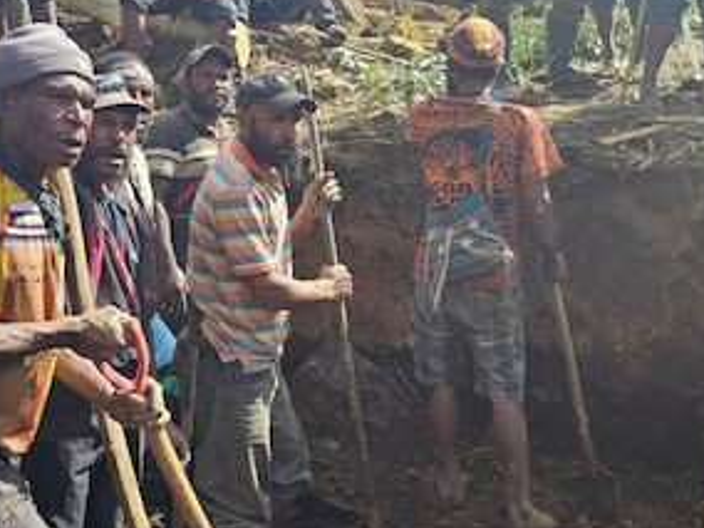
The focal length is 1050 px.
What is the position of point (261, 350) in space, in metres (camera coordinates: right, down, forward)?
(-0.37, 0.35, 4.32)

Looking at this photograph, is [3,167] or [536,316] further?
[536,316]

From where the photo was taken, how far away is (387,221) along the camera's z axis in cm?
643

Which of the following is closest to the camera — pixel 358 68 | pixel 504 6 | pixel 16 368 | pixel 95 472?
pixel 16 368

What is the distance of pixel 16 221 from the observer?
9.91 ft

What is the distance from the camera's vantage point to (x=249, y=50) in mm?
8826

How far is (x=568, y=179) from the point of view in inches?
242

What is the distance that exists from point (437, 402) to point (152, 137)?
1957 mm

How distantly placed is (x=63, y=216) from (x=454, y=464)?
288cm

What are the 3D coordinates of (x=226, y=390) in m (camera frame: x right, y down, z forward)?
(-0.52, 0.52, 4.37)

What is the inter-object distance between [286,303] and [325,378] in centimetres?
213

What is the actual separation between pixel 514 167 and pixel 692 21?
6.94 metres

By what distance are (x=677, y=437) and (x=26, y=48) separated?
4.37 meters

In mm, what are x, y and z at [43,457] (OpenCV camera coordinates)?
(-1015, 631, 3496)

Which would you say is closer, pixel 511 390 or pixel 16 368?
pixel 16 368

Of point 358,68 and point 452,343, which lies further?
point 358,68

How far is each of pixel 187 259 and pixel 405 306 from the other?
193cm

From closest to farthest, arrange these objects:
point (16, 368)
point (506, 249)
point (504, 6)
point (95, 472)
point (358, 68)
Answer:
1. point (16, 368)
2. point (95, 472)
3. point (506, 249)
4. point (504, 6)
5. point (358, 68)

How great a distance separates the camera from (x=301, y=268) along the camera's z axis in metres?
6.28

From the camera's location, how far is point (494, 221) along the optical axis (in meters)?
5.03

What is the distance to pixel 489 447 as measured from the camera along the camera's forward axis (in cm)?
602

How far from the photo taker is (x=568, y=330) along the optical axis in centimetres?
572

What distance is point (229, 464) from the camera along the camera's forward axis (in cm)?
435
